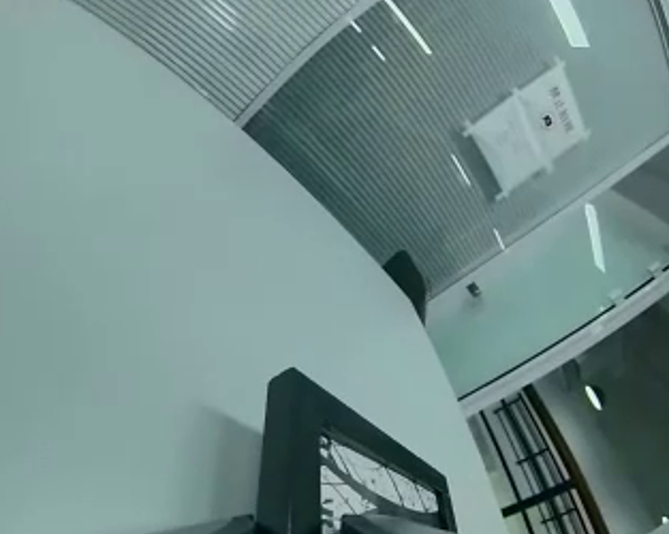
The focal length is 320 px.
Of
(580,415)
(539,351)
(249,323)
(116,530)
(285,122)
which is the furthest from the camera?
(580,415)

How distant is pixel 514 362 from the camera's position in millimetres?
2056

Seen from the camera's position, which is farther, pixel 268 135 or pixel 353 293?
pixel 268 135

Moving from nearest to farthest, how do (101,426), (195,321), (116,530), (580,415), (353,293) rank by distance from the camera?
(116,530) → (101,426) → (195,321) → (353,293) → (580,415)

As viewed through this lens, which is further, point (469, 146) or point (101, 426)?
point (469, 146)

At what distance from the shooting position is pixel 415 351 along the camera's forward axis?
545 millimetres

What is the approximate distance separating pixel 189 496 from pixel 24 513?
6.3 centimetres

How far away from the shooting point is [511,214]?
139.9cm

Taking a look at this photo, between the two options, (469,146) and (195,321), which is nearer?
(195,321)

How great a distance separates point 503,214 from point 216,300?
4.805ft

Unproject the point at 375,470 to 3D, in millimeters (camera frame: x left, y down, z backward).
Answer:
(-20, 87, -121)

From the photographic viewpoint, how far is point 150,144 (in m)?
0.285

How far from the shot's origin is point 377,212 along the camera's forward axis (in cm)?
132.7

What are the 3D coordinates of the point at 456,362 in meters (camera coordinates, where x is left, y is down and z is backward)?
(-0.947, 0.687, -2.348)

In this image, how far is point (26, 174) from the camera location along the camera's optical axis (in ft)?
0.475

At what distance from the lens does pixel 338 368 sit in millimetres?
276

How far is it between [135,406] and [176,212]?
0.169 m

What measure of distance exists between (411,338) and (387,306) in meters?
0.073

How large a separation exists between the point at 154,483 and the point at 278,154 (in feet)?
3.879

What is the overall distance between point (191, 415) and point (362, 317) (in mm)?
311

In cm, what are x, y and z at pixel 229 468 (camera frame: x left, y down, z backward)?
(4.8, 9.0, -12.2)

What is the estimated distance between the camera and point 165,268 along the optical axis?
0.613 feet

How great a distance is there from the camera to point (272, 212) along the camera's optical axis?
0.417 m
